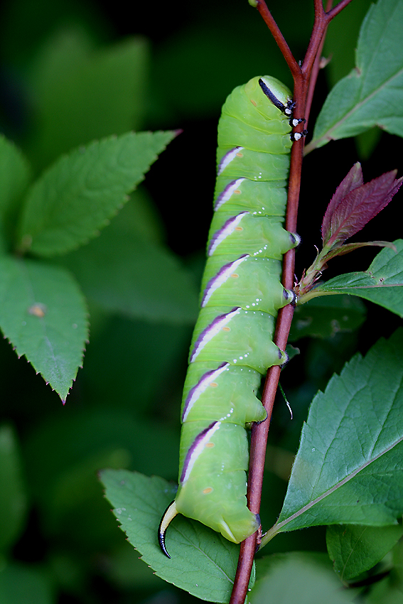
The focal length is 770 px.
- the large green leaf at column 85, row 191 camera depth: 15.3 cm
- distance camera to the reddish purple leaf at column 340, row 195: 11.8 cm
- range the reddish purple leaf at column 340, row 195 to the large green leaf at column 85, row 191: 5.7 cm
